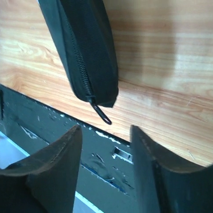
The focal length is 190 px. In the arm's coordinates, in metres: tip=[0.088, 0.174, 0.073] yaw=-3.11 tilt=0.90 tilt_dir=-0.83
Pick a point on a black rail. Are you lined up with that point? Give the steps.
Black rail: pixel (53, 128)
Spot straight below the gripper: (142, 110)
Gap right in the picture ~ -0.159 m
Gap up in the picture ~ -0.057 m
Picture right, in the arm's axes = (cos(yaw), sin(yaw)) = (cos(-3.11), sin(-3.11)) = (-1.000, -0.032)
Picture up, in the arm's axes = (-sin(yaw), cos(yaw)) = (0.032, -1.000)
Move = gap right * picture right + gap up * picture up = -0.159 * (-1.000, -0.032) + (-0.057) * (0.032, -1.000) = (0.157, 0.062) m
Target = tip + move = (0.088, 0.174) + (0.157, 0.062) = (0.245, 0.236) m
Length of the move = sqrt(0.157**2 + 0.062**2) = 0.169 m
Lined up (within 0.02 m)? 0.169 >= 0.02, so no
